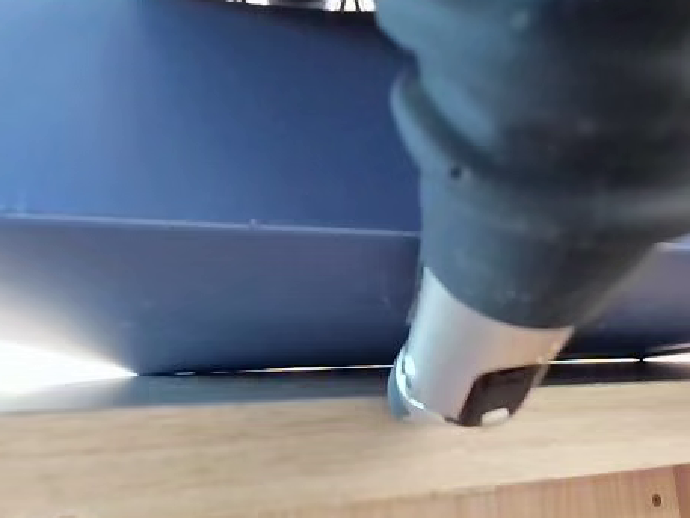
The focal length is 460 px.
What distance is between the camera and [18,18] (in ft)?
0.266

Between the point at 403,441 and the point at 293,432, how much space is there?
25 mm

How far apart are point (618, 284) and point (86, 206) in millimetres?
82

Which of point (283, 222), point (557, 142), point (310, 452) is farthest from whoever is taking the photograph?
point (310, 452)

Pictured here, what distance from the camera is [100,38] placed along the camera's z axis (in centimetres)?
7.9

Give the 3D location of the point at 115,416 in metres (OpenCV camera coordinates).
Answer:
(-0.045, 0.030, 0.094)

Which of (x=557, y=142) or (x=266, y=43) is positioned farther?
(x=266, y=43)

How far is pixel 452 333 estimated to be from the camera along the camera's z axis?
0.078 metres

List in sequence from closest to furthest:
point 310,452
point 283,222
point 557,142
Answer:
1. point 557,142
2. point 283,222
3. point 310,452

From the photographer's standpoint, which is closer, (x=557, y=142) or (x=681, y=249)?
(x=557, y=142)

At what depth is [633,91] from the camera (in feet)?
0.153

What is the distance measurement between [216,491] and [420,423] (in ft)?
0.155

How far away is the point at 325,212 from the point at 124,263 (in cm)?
3.7

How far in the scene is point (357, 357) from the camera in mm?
116

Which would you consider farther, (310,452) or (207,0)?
(310,452)

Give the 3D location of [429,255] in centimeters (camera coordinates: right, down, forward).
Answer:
(1.4, -0.1, 7.4)

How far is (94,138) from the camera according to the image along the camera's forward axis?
0.242 feet

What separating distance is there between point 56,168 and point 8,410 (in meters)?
0.050

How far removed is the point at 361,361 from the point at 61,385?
6.6 centimetres

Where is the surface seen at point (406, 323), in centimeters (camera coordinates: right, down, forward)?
(1.3, 1.4, 9.8)

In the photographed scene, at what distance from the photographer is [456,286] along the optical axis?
0.073 metres

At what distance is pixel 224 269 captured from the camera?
0.081 metres

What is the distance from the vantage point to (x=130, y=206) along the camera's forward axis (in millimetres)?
72
